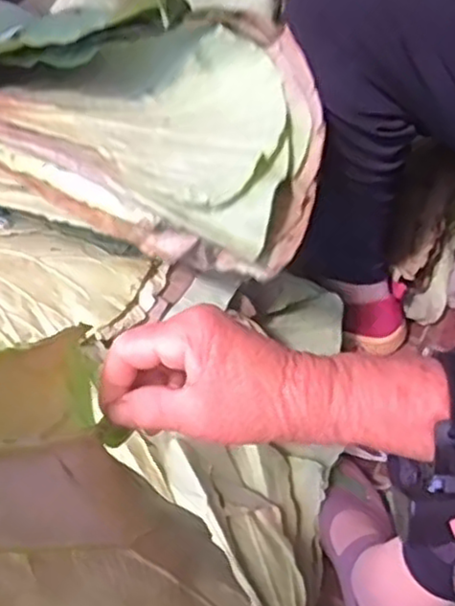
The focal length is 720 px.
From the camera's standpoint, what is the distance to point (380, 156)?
68.3 centimetres

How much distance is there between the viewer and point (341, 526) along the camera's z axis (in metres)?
0.73

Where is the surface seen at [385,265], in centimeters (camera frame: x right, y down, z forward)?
(18.5, -4.3, 84.9)

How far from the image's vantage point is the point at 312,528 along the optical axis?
75.7 cm

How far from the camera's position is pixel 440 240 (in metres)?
0.99

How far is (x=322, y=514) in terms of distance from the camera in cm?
75.8

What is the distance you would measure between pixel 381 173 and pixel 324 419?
1.330 feet

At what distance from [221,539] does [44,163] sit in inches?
15.31

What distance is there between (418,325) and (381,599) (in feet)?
1.37

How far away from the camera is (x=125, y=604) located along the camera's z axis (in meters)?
0.31

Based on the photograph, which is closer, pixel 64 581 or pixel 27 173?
pixel 64 581

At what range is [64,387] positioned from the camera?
14.15 inches

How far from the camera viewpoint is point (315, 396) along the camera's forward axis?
13.91 inches

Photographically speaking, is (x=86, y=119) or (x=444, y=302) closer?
(x=86, y=119)

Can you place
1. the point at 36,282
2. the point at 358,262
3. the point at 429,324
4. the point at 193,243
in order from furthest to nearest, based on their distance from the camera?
the point at 429,324 → the point at 358,262 → the point at 36,282 → the point at 193,243

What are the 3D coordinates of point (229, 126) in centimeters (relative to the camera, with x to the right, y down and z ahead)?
(0.1, -15.2, 63.2)

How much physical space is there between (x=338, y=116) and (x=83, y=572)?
0.47 metres

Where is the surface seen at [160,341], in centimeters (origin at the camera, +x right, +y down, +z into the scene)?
(-3.3, 1.9, 35.5)

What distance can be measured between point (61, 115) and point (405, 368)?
40.5cm

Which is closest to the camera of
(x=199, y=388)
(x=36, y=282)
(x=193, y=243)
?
(x=199, y=388)

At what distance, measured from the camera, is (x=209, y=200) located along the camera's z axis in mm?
573

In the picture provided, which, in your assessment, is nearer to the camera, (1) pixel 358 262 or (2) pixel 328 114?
(2) pixel 328 114

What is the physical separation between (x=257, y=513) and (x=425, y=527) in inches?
14.66
